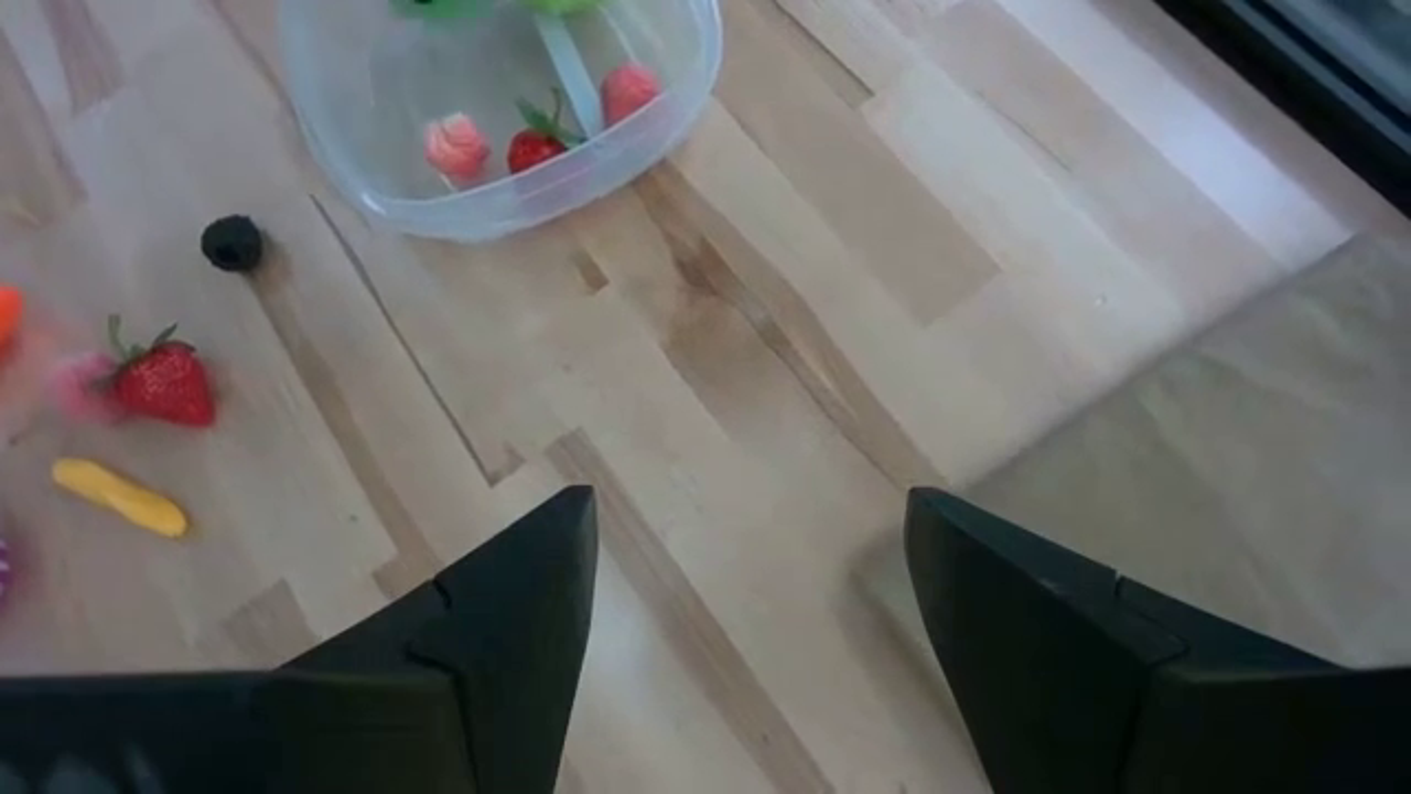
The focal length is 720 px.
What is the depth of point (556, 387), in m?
0.297
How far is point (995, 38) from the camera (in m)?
0.325
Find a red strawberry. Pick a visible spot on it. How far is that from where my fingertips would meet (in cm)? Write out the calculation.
Where the fingertips would meet: at (771, 521), depth: about 10.9 cm
Red strawberry: at (629, 84), depth: about 30.5 cm
Forward = object depth - fingertip depth = 30.5 - 10.9 = 19.6 cm
Right of the fingertips: about -4.2 cm
Down from the fingertips: about -15.3 cm
Distance = sqrt(forward^2 + right^2 + down^2) = sqrt(19.6^2 + (-4.2)^2 + (-15.3)^2) = 25.2 cm
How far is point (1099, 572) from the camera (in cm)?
7.7
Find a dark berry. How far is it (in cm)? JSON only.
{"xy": [232, 241], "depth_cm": 30.8}
